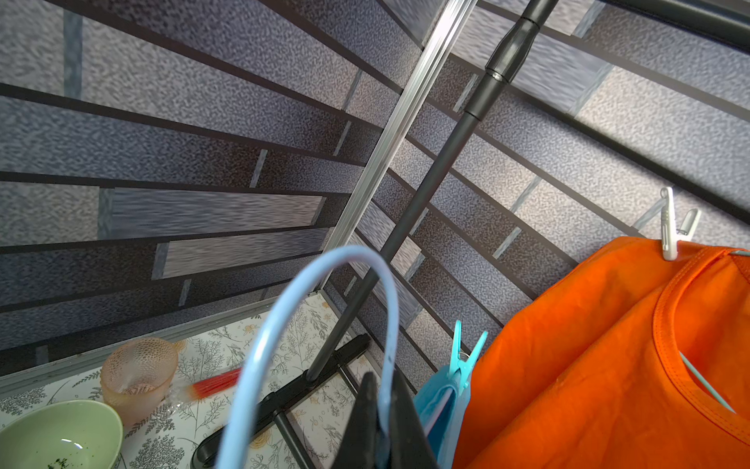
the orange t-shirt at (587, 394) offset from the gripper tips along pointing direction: 4.7 inches
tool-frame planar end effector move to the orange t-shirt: 9.0 inches to the right, 7.5 inches down
